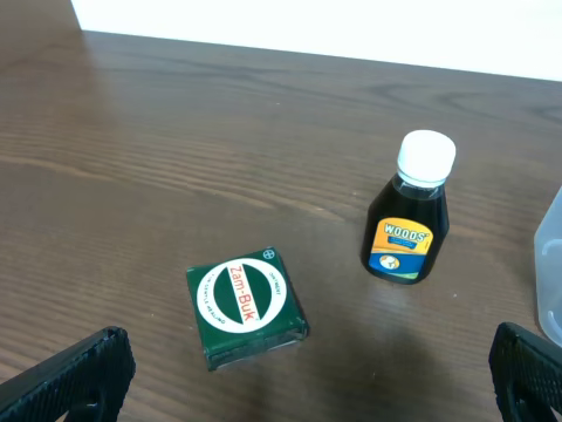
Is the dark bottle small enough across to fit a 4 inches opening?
yes

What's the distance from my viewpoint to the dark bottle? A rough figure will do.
9 inches

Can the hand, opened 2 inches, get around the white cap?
yes

